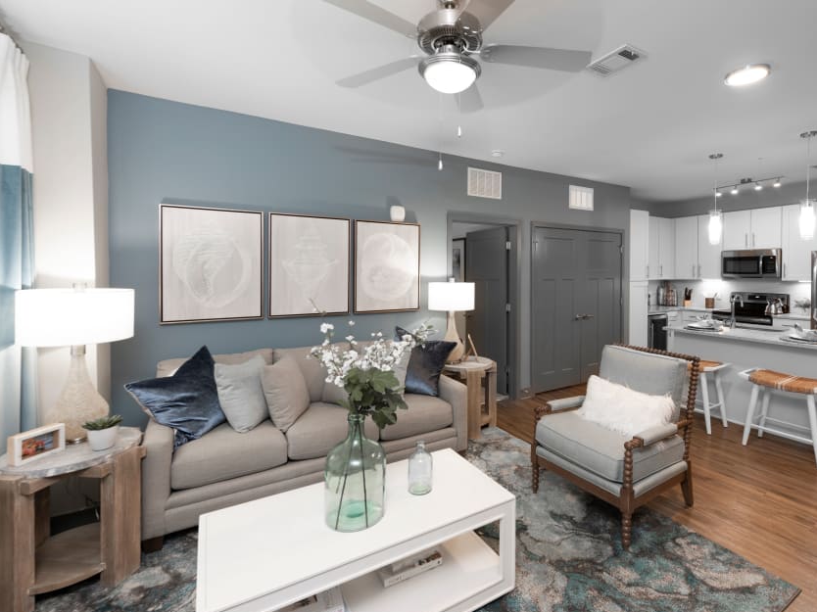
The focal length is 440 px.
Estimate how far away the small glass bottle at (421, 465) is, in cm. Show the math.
Edges: (420, 441), (420, 495)
Real size: about 24.8 cm
Apparent size = 495 - 441 = 54 px
Distance = focal length * real size / apparent size = 440 * 24.8 / 54 = 202.1 cm
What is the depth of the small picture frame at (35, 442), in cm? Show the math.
Edges: (6, 454), (65, 433)
Real size: about 27.3 cm
Apparent size = sqrt((65 - 6)^2 + (454 - 433)^2) = 63 px
Distance = focal length * real size / apparent size = 440 * 27.3 / 63 = 190.7 cm
